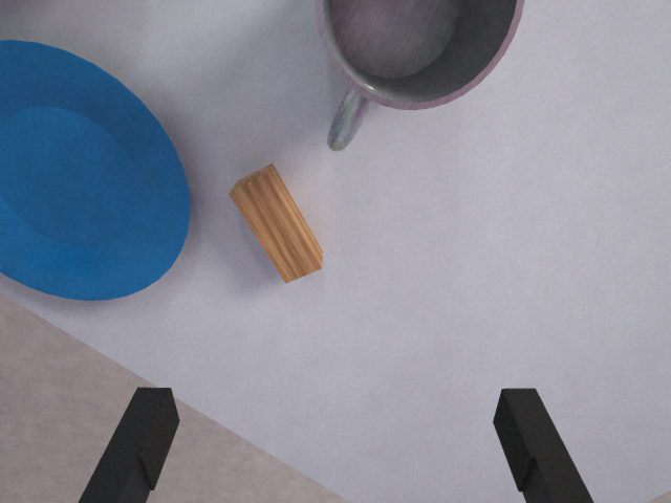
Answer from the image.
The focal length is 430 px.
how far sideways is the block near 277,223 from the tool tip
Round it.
The left/right displacement of the block near 277,223 relative to the tool tip is 4 cm left.
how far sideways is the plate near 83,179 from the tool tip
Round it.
The left/right displacement of the plate near 83,179 relative to the tool tip is 18 cm left.
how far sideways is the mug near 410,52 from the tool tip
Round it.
The left/right displacement of the mug near 410,52 relative to the tool tip is 5 cm right.
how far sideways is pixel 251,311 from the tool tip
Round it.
The left/right displacement of pixel 251,311 relative to the tool tip is 7 cm left.
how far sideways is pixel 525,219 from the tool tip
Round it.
The left/right displacement of pixel 525,219 relative to the tool tip is 14 cm right.
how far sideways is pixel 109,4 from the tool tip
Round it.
The left/right displacement of pixel 109,4 relative to the tool tip is 14 cm left.
